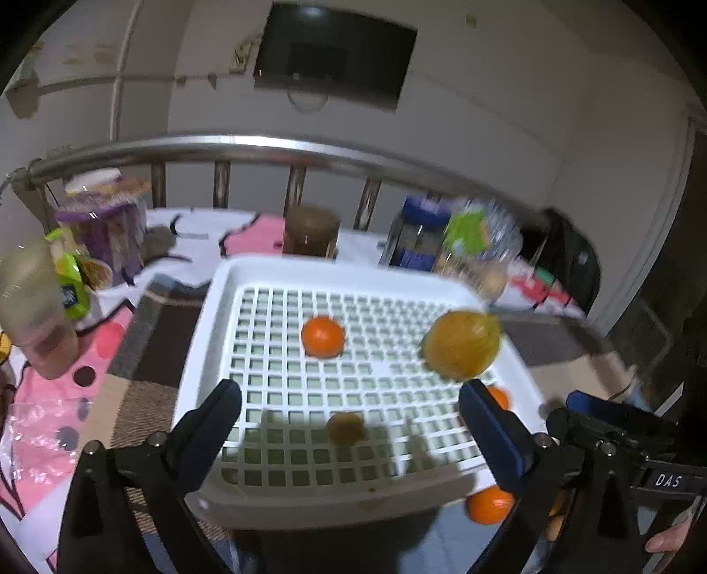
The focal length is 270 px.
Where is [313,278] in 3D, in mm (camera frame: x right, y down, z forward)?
(-40, -28, 301)

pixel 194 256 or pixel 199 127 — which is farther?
pixel 199 127

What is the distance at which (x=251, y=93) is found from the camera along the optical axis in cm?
104.1

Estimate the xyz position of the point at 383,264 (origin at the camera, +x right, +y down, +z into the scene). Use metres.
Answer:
(0.048, -0.055, 0.374)

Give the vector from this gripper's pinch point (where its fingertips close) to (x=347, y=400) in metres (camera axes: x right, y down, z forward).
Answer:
(-0.001, 0.042, 0.077)

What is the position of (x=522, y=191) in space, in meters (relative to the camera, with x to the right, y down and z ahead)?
(1.279, -0.827, 1.579)

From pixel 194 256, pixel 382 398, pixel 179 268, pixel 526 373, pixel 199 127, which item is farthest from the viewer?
pixel 199 127

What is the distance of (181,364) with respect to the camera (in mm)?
195

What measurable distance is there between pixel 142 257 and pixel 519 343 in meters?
0.531

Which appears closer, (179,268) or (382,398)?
(382,398)

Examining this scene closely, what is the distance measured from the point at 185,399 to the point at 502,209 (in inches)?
17.83

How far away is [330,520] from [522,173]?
2127 millimetres

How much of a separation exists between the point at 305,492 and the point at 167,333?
0.185m

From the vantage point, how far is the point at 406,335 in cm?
28.4

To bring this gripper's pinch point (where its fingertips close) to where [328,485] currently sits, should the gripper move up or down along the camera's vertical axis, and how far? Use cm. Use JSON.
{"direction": "down", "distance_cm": 8.4}

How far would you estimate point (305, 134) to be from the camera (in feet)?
4.109

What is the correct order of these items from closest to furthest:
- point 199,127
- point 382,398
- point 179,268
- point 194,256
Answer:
1. point 382,398
2. point 179,268
3. point 194,256
4. point 199,127

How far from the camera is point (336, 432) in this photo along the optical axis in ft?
0.543

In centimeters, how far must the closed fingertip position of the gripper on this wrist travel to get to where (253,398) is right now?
9.8

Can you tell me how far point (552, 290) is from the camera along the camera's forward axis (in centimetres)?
55.2

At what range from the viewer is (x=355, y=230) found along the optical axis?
1.778 feet

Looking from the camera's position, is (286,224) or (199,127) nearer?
(286,224)

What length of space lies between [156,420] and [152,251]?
260 millimetres

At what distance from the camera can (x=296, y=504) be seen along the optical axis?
0.132m

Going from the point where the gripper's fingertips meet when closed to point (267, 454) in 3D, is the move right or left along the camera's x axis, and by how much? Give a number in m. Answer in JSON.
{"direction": "left", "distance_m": 0.055}

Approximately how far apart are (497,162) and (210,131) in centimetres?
175.1

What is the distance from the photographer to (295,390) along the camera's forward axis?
202 millimetres
